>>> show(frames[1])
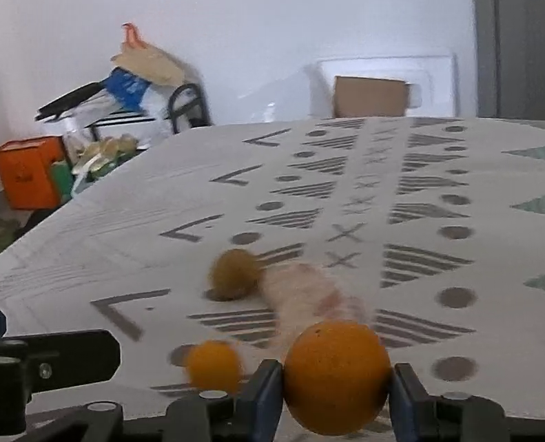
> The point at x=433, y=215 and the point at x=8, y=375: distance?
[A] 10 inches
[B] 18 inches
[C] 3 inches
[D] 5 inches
A
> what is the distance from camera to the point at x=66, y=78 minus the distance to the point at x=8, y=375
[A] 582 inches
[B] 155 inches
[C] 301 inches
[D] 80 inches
D
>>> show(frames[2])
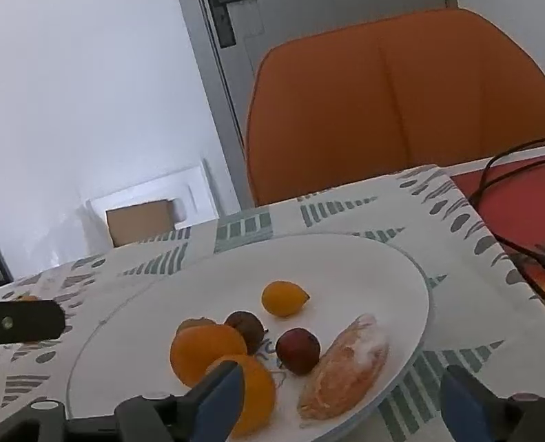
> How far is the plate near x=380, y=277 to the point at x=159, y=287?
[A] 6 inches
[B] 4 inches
A
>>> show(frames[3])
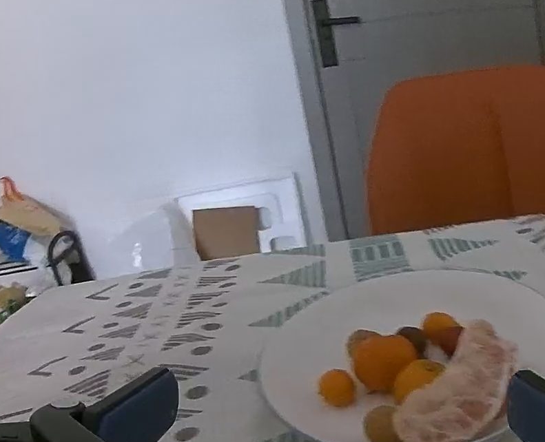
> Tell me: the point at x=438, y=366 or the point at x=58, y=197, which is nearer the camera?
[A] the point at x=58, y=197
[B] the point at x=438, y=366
B
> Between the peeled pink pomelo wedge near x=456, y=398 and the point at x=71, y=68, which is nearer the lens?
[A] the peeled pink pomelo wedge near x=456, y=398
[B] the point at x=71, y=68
A
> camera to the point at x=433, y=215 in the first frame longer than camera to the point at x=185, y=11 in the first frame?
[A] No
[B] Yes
A
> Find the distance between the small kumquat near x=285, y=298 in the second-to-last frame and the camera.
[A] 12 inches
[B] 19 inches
A
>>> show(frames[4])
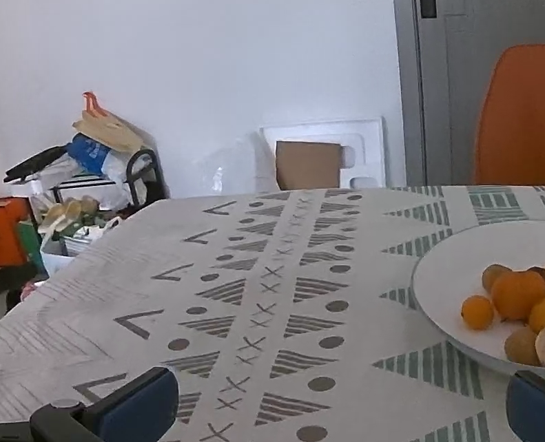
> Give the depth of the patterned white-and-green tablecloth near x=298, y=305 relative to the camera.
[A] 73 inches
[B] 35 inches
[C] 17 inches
C
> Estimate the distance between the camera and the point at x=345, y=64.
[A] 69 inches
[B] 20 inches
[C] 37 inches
A
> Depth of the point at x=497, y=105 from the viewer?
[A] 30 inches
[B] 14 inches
A
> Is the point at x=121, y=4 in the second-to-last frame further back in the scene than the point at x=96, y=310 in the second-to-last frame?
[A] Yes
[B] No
A
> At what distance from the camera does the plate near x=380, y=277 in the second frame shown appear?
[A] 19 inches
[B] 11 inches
B
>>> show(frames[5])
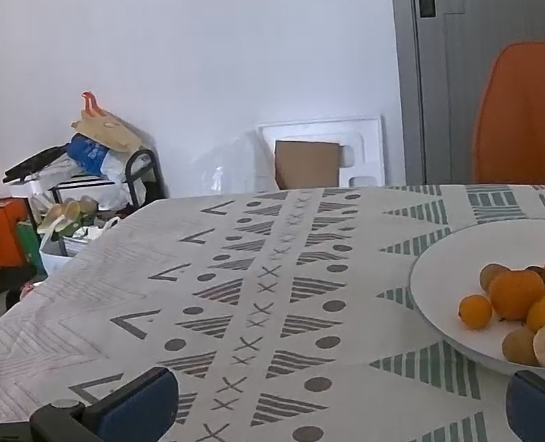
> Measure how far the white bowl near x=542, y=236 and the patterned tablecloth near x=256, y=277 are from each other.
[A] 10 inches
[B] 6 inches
A
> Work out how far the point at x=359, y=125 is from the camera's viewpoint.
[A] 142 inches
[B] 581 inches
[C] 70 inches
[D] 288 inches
C
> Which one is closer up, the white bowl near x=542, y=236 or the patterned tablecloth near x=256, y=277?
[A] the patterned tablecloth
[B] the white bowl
B
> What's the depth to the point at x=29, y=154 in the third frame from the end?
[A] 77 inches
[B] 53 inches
A
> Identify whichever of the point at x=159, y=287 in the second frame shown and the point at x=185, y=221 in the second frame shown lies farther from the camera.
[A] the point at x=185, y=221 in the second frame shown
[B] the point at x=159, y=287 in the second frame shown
A
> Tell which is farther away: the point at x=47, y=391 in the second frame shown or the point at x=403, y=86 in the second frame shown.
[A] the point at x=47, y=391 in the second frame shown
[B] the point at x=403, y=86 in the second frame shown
B
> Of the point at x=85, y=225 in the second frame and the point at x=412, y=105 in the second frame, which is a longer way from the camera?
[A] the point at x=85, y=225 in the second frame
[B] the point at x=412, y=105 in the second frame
A
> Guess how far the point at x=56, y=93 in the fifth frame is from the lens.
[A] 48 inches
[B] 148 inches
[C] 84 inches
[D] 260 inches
C
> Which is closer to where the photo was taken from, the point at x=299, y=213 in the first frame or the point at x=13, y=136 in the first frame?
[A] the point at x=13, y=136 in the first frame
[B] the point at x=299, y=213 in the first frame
B
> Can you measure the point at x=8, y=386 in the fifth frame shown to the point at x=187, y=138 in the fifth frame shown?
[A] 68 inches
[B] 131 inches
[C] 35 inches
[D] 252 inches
A
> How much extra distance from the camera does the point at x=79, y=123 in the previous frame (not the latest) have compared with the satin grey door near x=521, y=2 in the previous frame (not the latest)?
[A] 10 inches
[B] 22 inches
B
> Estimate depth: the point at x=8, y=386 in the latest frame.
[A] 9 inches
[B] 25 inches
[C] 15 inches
C
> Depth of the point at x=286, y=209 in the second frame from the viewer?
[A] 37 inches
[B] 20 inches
B
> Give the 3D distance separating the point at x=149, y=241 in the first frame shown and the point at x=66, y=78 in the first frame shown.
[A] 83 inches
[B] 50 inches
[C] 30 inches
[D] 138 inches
A
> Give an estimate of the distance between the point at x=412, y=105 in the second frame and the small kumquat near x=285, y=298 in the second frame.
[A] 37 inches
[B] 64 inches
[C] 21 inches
C
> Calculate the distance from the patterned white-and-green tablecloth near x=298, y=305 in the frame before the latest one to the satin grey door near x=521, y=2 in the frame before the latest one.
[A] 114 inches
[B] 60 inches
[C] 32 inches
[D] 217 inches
B
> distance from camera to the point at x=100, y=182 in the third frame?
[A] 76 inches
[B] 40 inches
A
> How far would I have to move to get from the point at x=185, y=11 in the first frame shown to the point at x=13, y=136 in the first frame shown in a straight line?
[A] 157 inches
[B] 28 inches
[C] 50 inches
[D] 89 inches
C
